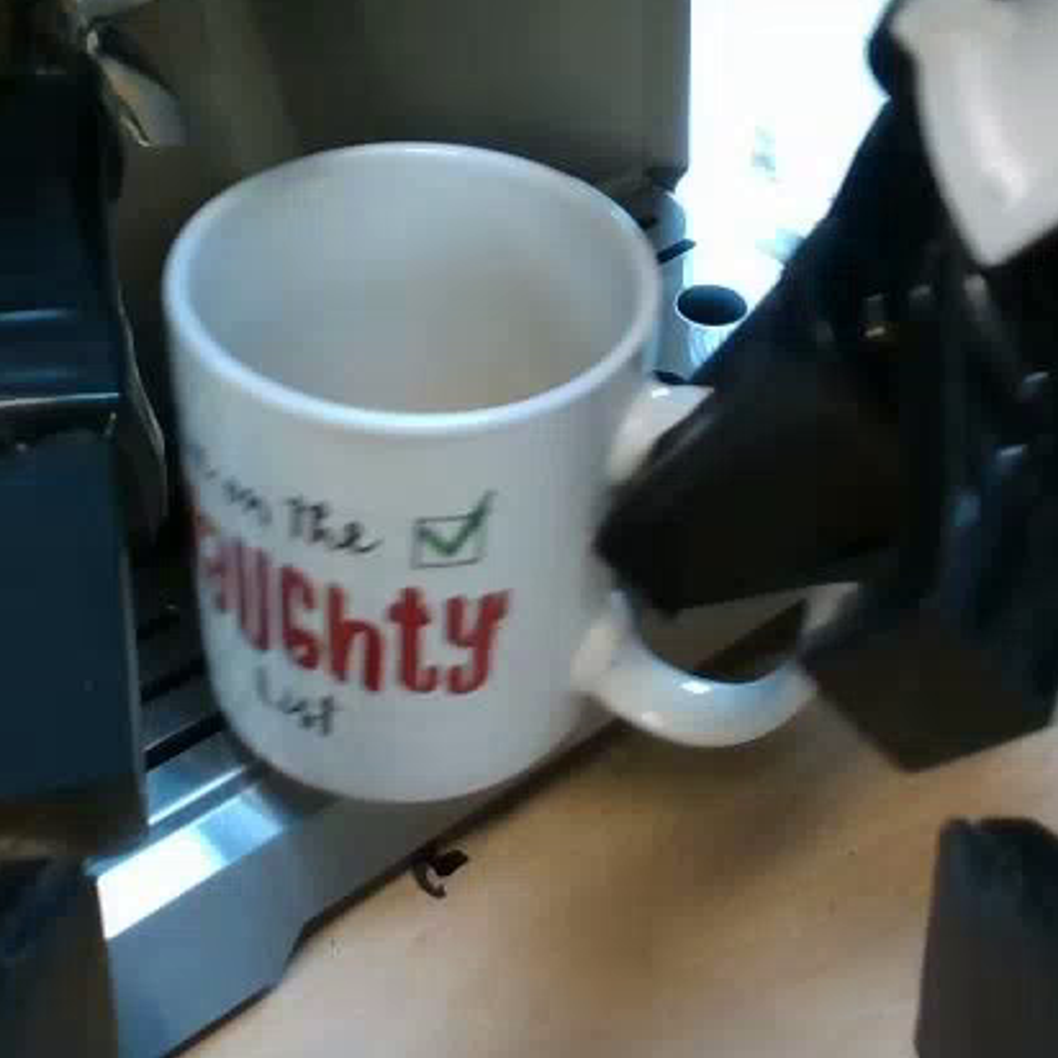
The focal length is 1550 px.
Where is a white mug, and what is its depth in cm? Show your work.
Position in the image: (414, 324)
Edges: (408, 145), (525, 768)
Apparent span = √((525 - 408)² + (768 - 145)²) = 634 px
Real span ≈ 11.7 cm
Depth = focal length · real span / apparent span = 1550 · 11.7 / 634 = 28.6 cm
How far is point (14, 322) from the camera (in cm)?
17.6
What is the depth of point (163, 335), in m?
0.370
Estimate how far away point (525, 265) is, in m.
0.289
